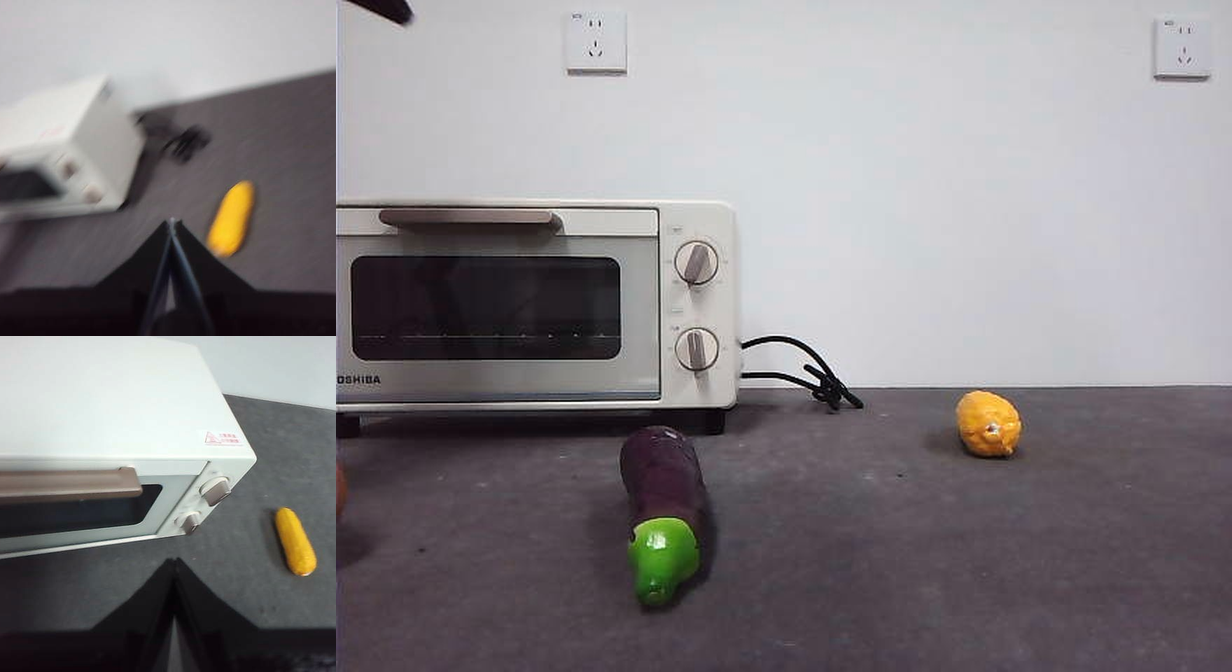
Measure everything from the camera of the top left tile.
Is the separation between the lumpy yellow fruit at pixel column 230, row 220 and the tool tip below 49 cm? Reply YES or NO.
YES
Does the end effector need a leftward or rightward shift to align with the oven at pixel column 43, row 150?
left
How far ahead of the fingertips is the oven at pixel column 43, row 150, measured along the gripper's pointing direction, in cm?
35.7
